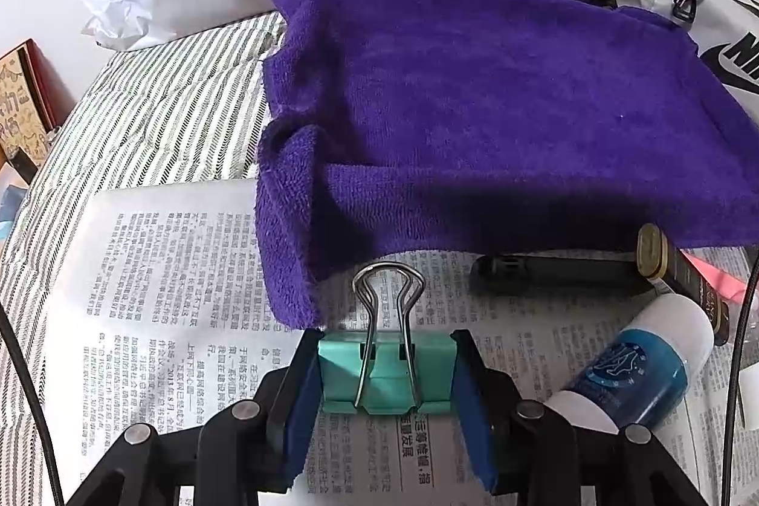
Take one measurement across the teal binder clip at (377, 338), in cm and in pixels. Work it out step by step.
Physical size ≈ 3.9 cm
Endpoints: (322, 338), (451, 338)
Size in pixels = 451 - 322 = 129 px
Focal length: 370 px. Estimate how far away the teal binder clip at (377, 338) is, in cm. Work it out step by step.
Distance from the camera = focal length · physical size / size in pixels = 370 · 3.9 / 129 = 11.2 cm
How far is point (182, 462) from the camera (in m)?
0.061
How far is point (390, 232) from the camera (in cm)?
12.9
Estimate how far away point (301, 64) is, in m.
0.154
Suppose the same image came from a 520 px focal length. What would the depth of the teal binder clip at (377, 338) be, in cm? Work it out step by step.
Distance from the camera = focal length · physical size / size in pixels = 520 · 3.9 / 129 = 15.7 cm
